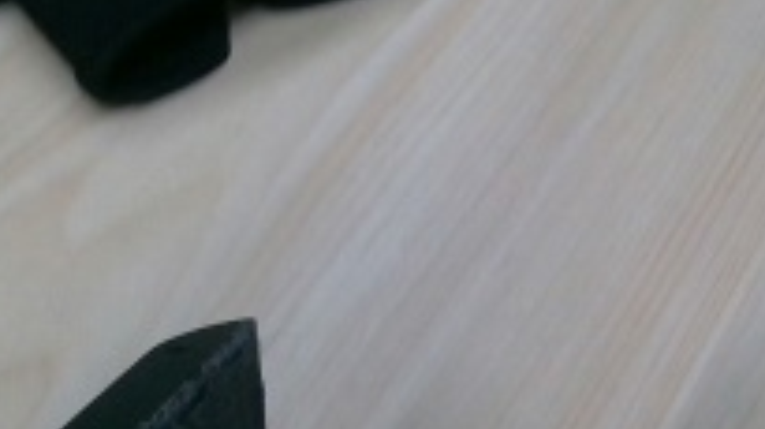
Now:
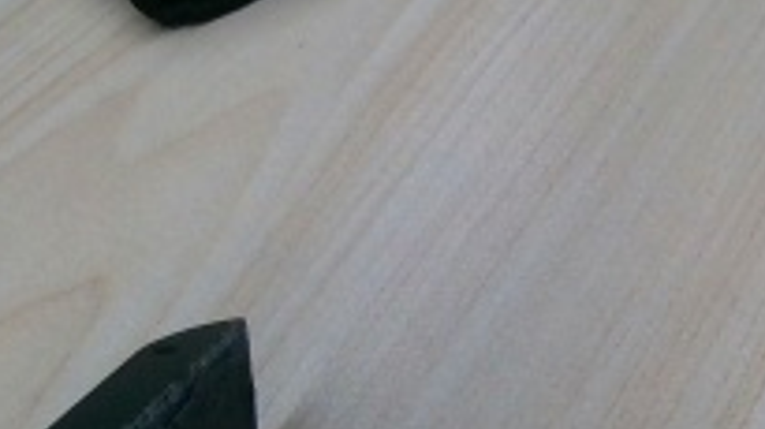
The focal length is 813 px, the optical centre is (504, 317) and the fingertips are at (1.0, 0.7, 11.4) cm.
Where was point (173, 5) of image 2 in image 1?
[119, 90]
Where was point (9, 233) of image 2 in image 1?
out of view
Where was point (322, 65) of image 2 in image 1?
[258, 151]
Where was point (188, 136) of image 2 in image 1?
[131, 219]
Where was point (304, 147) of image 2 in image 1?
[238, 232]
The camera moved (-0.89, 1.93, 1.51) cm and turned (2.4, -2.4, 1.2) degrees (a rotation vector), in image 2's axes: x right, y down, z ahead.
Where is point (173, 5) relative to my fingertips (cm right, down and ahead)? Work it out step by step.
Match in image 1: (119, 90)
Lens distortion: small
Corrected for the turn = (119, 90) rotated by (-2.4, 2.4, -1.2) degrees = (159, 138)
Disparity in y = 138 − 5 = 133 px
Pixels from centre = 138 − 317 = -179 px
Depth = (focal length × move down − pixels from centre × move ahead) ÷ disparity = (813 × 1.93 − (-179) × 1.51) ÷ 133 = (1569.09 − (-270.29)) ÷ 133 = 1839.38 ÷ 133 = 13.8 cm
Right of the camera = (x − centre x) × depth ÷ focal length = (173 − 504) × 13.8 ÷ 813 = -5.6 cm
Down from the camera = (y − centre y) × depth ÷ focal length = (5 − 317) × 13.8 ÷ 813 = -5.3 cm
From the fingertips = (right, down, depth) − fingertips = (-5.6, -5.3, 13.8) − (1.0, 0.7, 11.4) = (-6.6, -6.0, 2.4) cm
Would the fingertips close on that exact spot? no
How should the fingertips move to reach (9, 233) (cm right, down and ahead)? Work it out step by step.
Match in image 1: out of view, so can't triangulate
Depth ≈ 12.3 cm
Right of the camera = (x − centre x) × depth ÷ focal length = (9 − 504) × 12.3 ÷ 813 = -7.5 cm
Down from the camera = (y − centre y) × depth ÷ focal length = (233 − 317) × 12.3 ÷ 813 = -1.3 cm
From the fingertips = (right, down, depth) − fingertips = (-7.5, -1.3, 12.3) − (1.0, 0.7, 11.4) = (-8.5, -2.0, 0.9) cm
Would the fingertips close on that exact spot? no
